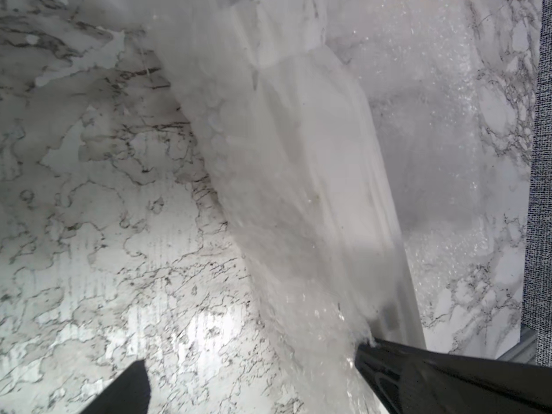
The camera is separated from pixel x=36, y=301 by 136 mm.
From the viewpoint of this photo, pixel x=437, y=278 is 341 mm away.
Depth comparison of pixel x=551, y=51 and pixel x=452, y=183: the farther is pixel x=551, y=51.
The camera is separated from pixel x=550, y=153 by 518 mm.
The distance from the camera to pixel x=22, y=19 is 124 mm.
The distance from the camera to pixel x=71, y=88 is 136 mm.
